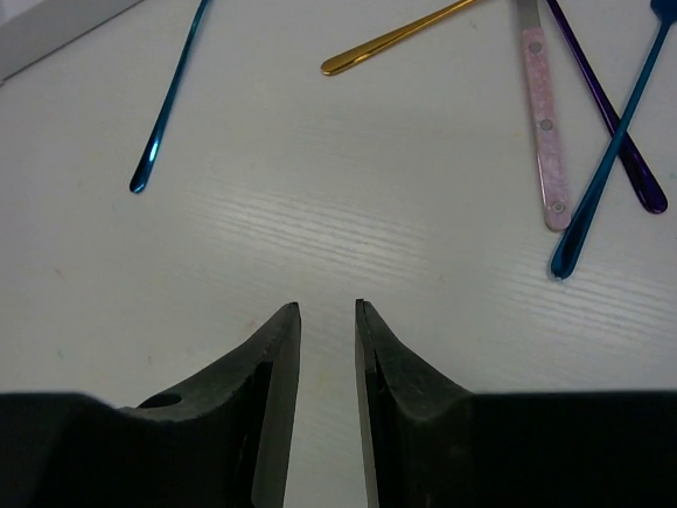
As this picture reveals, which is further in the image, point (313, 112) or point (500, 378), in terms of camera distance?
point (313, 112)

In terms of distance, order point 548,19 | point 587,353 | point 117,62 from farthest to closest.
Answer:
point 117,62 → point 548,19 → point 587,353

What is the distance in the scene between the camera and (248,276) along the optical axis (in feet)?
0.942

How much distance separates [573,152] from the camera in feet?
0.819

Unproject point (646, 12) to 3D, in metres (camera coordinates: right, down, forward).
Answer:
(0.172, -0.135, 0.253)

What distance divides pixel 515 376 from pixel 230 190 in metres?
0.203

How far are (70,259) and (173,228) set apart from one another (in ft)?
0.271

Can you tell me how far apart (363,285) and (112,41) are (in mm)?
269

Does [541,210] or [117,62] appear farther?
[117,62]

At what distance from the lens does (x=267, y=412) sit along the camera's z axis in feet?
0.303

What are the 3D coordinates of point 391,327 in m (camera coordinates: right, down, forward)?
(0.030, 0.041, 0.260)

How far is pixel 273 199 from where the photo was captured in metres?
0.291

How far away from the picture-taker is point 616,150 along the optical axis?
0.242 meters

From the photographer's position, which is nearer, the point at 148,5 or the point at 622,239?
the point at 622,239

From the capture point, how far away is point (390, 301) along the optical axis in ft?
0.862

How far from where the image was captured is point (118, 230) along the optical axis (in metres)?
0.317

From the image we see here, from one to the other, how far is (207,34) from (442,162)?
194 millimetres

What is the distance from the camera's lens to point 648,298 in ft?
0.754

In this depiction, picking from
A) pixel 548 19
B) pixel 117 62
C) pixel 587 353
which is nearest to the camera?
pixel 587 353

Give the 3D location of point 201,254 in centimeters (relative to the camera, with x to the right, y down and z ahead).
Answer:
(-8.8, 0.0, 29.8)

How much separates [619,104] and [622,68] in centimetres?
2.2

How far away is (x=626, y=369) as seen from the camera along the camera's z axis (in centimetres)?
22.7

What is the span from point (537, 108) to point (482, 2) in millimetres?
80
